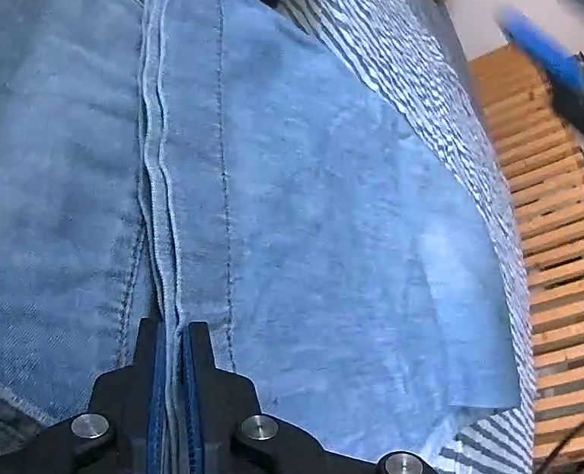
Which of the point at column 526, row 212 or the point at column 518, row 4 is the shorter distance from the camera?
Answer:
The point at column 526, row 212, I think.
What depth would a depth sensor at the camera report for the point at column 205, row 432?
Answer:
Roughly 0.08 metres from the viewpoint.
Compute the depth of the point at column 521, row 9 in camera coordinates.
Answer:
I'd say 1.80 metres.
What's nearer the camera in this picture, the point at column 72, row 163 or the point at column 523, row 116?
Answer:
Pretty sure it's the point at column 72, row 163.
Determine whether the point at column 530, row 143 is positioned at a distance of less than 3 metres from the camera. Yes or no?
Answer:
Yes
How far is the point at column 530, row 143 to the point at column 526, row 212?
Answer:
approx 0.25 metres
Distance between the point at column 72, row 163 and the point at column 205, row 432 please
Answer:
Estimated: 0.08 metres.
